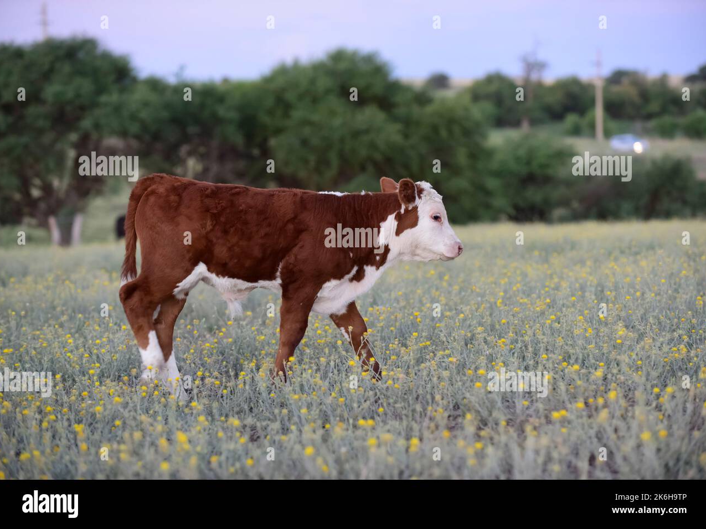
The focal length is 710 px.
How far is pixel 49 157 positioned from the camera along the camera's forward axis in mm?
26694

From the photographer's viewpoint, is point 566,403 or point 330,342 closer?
point 566,403

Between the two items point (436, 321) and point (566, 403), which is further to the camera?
point (436, 321)

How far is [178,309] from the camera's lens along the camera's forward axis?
6.19m

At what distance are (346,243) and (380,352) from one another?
3.78 feet

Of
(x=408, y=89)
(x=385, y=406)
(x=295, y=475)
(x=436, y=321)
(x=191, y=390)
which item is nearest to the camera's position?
(x=295, y=475)

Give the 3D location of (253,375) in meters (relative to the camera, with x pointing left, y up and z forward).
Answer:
(0.84, -0.94, 6.01)

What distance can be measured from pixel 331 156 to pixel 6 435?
81.5 feet

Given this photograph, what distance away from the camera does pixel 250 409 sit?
561 centimetres

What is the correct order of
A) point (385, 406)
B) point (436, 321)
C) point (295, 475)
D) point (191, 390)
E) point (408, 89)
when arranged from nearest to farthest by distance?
point (295, 475), point (385, 406), point (191, 390), point (436, 321), point (408, 89)

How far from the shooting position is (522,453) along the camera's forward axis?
435 cm

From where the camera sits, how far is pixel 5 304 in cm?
962

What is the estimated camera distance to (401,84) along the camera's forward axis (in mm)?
32277

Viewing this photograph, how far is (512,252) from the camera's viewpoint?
46.0 ft

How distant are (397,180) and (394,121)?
268 cm

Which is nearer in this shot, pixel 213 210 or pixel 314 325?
pixel 213 210

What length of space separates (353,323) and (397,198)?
1199 millimetres

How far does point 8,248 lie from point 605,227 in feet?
61.1

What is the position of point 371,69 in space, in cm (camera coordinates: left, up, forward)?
(-83, 864, 3150)

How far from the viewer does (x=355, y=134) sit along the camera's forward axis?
2903 centimetres

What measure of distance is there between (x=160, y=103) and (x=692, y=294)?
2449 cm

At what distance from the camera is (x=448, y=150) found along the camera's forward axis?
104 ft

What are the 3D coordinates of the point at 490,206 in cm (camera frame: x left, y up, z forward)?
(-678, 286, 3511)
